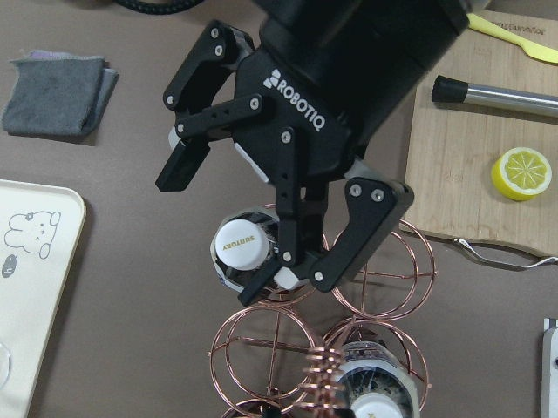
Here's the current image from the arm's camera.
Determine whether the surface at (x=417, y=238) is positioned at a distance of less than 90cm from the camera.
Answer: yep
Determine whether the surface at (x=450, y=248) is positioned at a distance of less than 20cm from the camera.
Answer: nope
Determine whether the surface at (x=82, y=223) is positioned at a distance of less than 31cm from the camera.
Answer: nope
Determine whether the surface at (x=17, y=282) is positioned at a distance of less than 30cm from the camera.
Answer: nope
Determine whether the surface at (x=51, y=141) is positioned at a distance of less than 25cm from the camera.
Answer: nope
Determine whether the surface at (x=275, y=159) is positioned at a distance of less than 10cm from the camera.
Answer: nope
